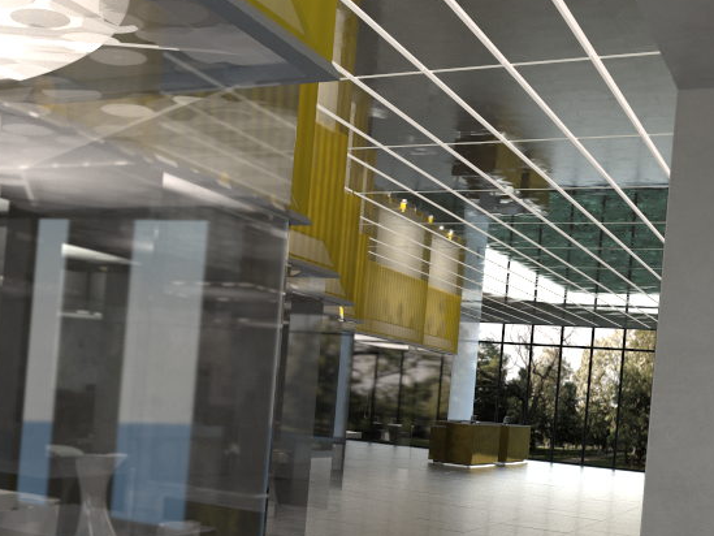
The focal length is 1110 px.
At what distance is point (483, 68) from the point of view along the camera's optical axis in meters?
13.2

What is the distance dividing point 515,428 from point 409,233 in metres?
22.3

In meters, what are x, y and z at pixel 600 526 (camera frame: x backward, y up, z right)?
(-23.77, -5.20, 4.69)

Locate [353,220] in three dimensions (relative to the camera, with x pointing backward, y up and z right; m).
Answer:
(-21.45, 0.86, -0.12)

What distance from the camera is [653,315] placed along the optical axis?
1713 inches

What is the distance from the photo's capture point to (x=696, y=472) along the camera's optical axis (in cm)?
1137

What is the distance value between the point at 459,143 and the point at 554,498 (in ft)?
50.2

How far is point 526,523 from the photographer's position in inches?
891

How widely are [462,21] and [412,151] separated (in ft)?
19.7

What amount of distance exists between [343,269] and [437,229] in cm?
474

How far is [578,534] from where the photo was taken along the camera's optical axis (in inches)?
856

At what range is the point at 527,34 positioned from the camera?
1201cm

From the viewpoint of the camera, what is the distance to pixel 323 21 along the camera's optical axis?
6.00 meters

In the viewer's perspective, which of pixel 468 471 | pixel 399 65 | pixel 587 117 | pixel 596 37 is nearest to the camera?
pixel 596 37

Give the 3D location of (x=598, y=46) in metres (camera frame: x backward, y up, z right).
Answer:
(-12.37, 2.18, 2.30)

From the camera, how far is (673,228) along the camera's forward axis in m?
11.7

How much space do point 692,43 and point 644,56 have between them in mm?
2246

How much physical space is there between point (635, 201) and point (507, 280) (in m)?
13.9

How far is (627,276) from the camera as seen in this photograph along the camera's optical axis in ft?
105

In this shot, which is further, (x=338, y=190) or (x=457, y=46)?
(x=338, y=190)

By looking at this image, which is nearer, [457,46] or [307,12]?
[307,12]

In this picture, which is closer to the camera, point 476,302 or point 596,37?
point 596,37

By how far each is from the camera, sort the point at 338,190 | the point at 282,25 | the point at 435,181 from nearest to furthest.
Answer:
the point at 282,25
the point at 338,190
the point at 435,181
